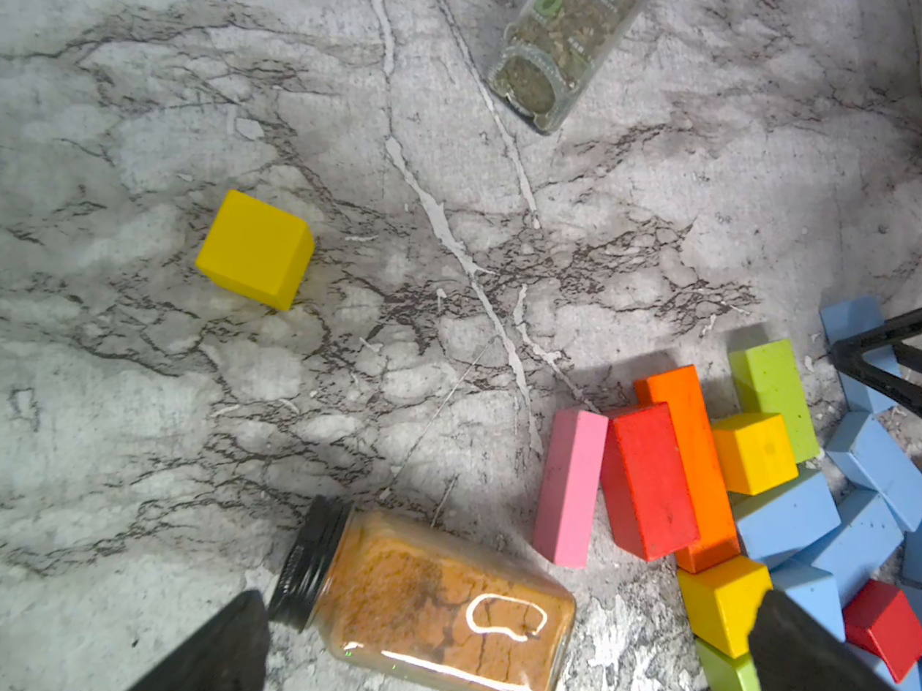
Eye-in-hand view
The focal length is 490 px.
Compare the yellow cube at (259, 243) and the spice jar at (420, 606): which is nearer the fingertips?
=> the spice jar
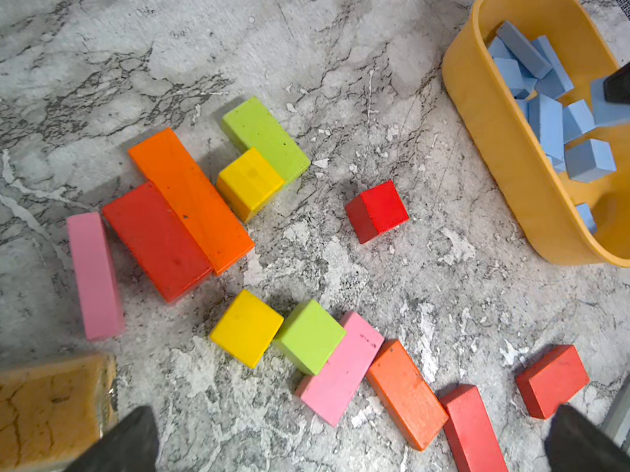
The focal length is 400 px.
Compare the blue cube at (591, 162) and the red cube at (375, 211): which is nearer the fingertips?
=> the red cube
